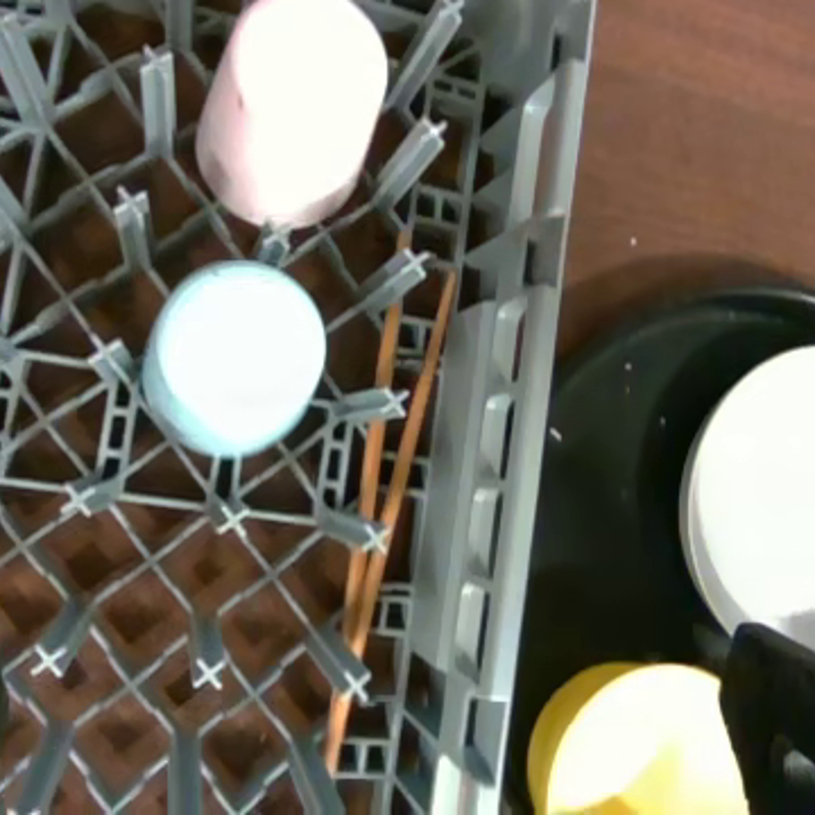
<question>If a left-to-right scan line sweeps across the photo, does it pass the gripper after or before the blue cup seen at column 236, row 358?</question>
<answer>after</answer>
<question>In the camera image, does the blue cup seen at column 236, row 358 fail to be on the gripper's left?</question>
<answer>no</answer>
<question>Printing this photo line by line beginning at the top, would the blue cup seen at column 236, row 358 start printing earlier than the pink cup seen at column 295, row 93?</question>
<answer>no</answer>
